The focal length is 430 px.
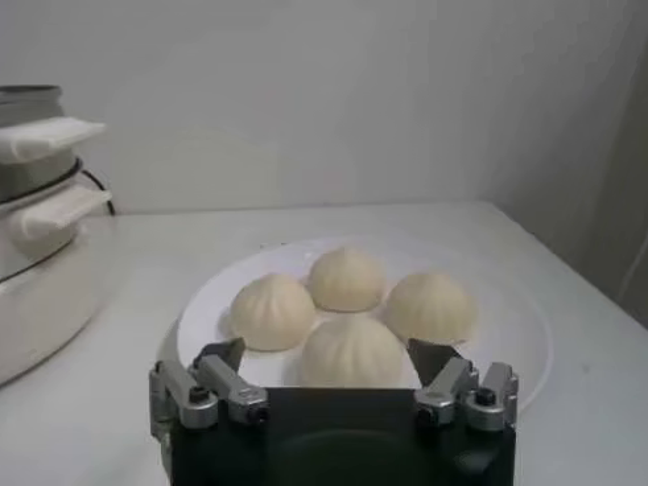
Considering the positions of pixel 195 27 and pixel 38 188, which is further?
pixel 195 27

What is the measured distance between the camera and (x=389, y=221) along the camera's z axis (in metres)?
0.677

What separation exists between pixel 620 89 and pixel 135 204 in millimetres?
782

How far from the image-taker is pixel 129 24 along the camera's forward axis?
23.57 inches

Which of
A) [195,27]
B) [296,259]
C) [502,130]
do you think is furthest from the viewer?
[502,130]

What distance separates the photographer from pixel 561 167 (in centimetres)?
71.6

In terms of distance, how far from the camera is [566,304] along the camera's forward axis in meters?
0.459

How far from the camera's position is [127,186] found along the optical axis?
68.9cm

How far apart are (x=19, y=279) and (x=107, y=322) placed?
4.51 inches

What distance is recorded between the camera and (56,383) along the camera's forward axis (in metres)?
0.350

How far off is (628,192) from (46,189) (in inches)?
33.16

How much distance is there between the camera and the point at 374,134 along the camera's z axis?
26.56 inches

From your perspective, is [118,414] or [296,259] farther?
[296,259]

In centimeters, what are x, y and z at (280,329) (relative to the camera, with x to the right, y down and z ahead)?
(-3.7, 7.2, 35.9)

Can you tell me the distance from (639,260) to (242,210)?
0.705 m

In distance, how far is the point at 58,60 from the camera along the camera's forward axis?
0.614m

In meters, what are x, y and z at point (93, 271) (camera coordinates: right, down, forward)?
(-0.232, 0.029, 0.424)

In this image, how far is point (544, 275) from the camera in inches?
20.52

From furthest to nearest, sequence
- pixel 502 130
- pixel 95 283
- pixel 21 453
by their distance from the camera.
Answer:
pixel 502 130, pixel 95 283, pixel 21 453

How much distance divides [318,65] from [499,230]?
35.8 cm

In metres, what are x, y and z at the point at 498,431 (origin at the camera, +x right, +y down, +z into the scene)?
(0.058, 0.063, 0.145)

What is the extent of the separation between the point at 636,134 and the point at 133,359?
0.791 meters

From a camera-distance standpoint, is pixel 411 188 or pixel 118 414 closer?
pixel 118 414
